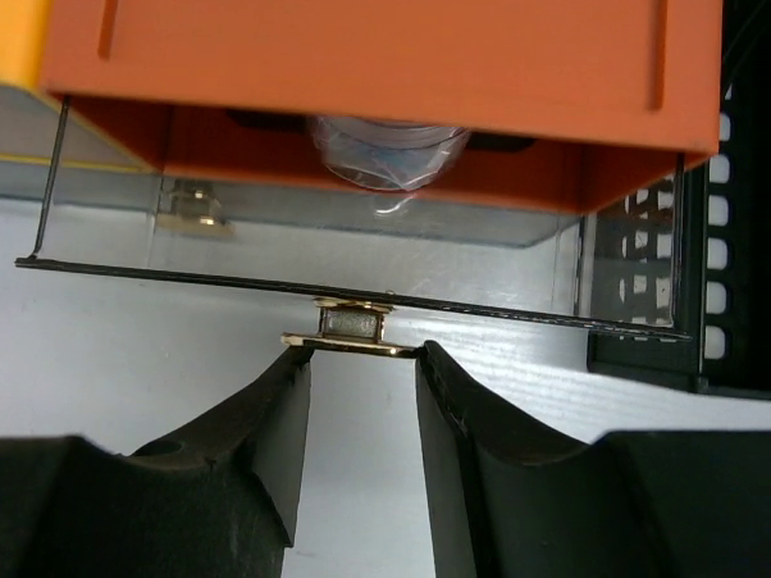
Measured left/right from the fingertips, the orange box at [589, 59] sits 0.055 metres to the right.
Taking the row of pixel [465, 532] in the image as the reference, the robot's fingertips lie above it.
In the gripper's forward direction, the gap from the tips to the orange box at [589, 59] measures 0.035 metres.
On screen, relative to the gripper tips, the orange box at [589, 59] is higher.
